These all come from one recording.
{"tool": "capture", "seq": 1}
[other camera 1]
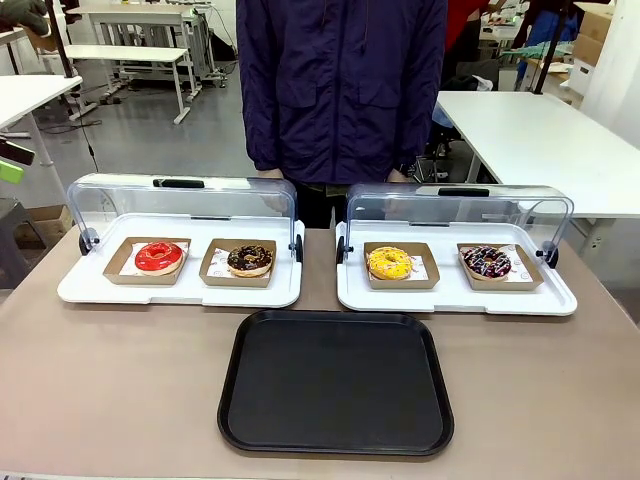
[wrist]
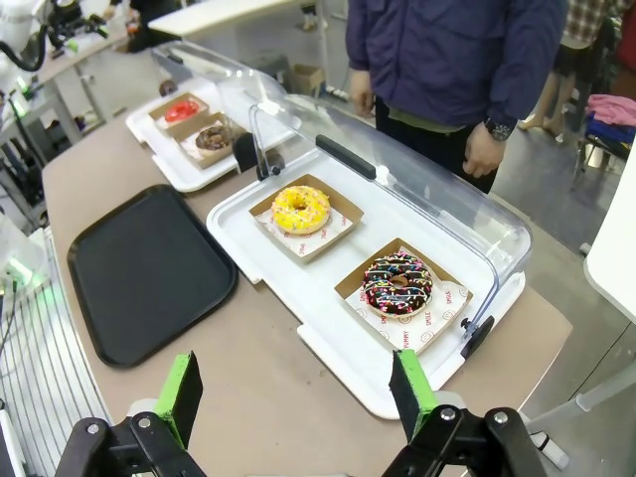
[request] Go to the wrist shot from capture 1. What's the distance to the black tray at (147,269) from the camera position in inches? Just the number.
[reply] 22.4
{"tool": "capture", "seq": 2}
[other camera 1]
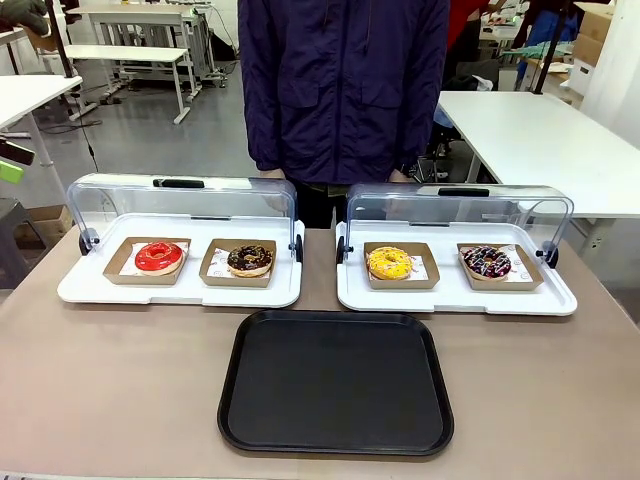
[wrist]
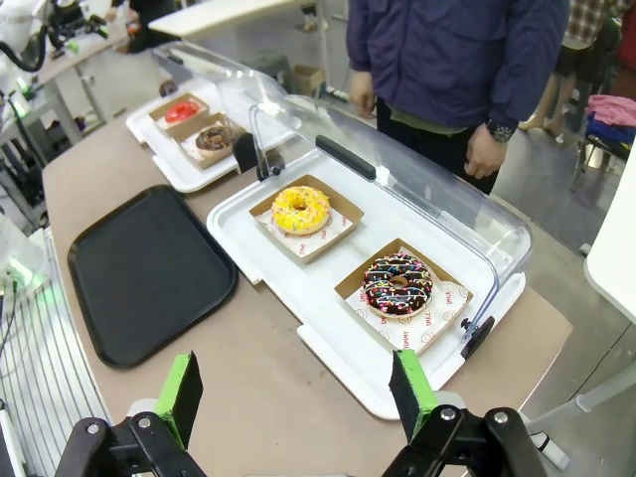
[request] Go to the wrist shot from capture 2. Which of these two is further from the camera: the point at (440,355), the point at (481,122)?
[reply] point at (481,122)
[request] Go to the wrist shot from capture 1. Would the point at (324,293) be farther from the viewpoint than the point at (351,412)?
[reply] Yes.
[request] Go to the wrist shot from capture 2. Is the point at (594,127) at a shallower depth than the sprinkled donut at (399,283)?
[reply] No.
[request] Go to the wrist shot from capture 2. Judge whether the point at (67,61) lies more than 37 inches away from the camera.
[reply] Yes.
